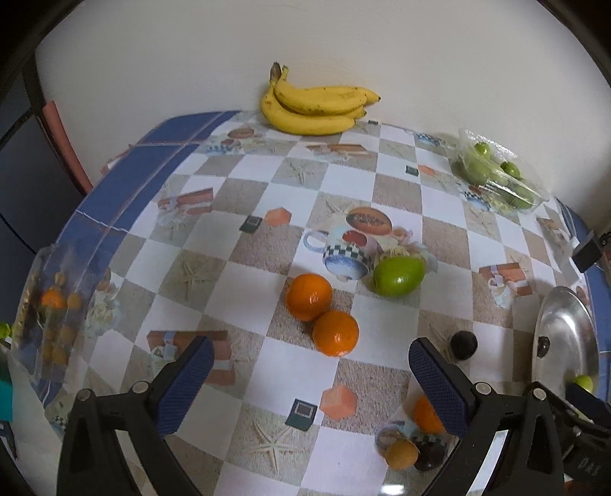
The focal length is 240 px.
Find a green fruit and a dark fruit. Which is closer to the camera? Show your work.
Green fruit: at (397, 276), depth ≈ 18.6 cm
Dark fruit: at (463, 343), depth ≈ 16.5 cm
Depths: 16.5 < 18.6
Answer: dark fruit
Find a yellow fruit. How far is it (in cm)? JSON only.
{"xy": [315, 100], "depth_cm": 31.1}
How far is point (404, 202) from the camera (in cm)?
26.9
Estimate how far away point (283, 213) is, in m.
0.26
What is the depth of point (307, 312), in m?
0.18
